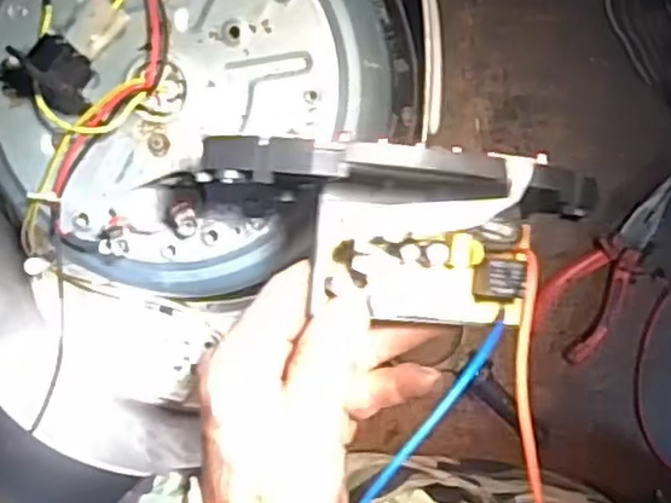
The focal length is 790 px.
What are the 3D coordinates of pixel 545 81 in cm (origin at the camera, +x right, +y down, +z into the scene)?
(14.2, -11.5, 53.8)

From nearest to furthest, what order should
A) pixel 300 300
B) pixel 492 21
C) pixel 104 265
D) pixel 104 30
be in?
pixel 300 300, pixel 104 30, pixel 104 265, pixel 492 21

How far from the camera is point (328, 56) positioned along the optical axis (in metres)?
0.37

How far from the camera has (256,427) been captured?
293 millimetres

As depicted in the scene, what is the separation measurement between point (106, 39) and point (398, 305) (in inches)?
7.02

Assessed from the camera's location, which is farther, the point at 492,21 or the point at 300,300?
the point at 492,21

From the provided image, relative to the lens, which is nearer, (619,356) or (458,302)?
(458,302)

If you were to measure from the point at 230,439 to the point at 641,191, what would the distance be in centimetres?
36.6

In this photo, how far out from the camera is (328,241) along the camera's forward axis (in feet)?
1.02

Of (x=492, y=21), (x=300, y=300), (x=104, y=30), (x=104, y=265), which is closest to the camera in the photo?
(x=300, y=300)

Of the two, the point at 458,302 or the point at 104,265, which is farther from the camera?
the point at 104,265

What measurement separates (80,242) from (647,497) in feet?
1.37

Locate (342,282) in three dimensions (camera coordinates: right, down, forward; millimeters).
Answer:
(3, 12, 312)

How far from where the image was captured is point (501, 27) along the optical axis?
0.54 metres

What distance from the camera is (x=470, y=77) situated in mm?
545

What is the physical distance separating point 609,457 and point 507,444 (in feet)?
0.24

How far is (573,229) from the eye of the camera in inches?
21.45

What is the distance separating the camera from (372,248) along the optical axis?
12.46 inches

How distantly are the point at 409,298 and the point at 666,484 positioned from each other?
33.8 centimetres

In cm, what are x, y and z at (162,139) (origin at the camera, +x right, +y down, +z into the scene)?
(-8.4, -5.4, 38.3)

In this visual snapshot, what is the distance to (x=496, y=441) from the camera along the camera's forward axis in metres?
0.55

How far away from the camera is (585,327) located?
55.2 cm

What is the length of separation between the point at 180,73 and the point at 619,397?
374 millimetres
